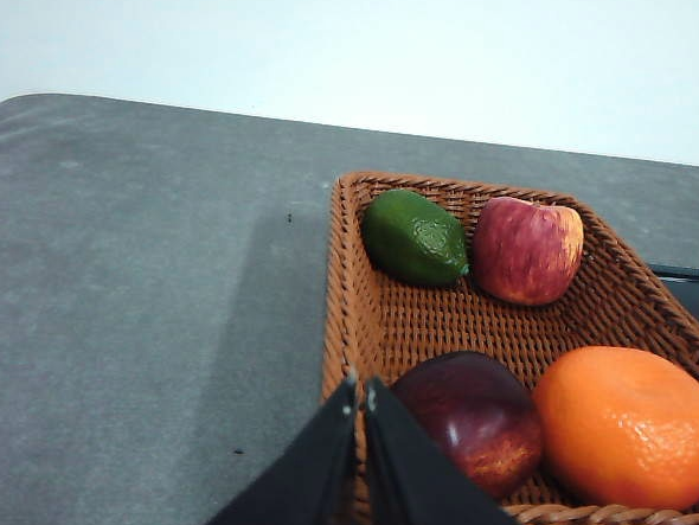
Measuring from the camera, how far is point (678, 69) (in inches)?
26.74

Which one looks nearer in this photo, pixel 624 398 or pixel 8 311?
pixel 624 398

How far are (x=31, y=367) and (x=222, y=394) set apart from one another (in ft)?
0.331

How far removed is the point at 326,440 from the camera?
0.096m

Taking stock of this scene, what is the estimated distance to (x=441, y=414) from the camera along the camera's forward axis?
0.665 feet

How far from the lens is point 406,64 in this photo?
0.674m

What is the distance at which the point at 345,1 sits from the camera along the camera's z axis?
63.6cm

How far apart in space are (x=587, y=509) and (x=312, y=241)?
12.05 inches

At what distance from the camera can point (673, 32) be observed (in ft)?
2.151

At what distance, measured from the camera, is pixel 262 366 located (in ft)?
1.022

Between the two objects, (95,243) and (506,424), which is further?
(95,243)

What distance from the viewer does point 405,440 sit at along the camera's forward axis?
9.5 cm

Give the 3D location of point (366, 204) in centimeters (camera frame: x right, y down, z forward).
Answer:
(1.3, -4.3, 40.2)

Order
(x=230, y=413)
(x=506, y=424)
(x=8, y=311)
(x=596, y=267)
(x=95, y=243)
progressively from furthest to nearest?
(x=95, y=243), (x=596, y=267), (x=8, y=311), (x=230, y=413), (x=506, y=424)

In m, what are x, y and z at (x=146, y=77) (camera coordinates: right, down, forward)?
(-0.252, -0.229, 0.681)

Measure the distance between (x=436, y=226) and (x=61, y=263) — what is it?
10.08 inches

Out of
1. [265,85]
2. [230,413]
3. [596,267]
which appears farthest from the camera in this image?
[265,85]

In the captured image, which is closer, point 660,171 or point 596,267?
point 596,267

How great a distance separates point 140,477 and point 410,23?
0.582 metres

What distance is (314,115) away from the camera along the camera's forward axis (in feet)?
2.322

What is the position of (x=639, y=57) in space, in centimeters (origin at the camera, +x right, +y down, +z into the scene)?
(36.4, -25.8, 67.2)

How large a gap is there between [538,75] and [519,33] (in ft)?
0.193

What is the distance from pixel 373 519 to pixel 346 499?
0.011 metres
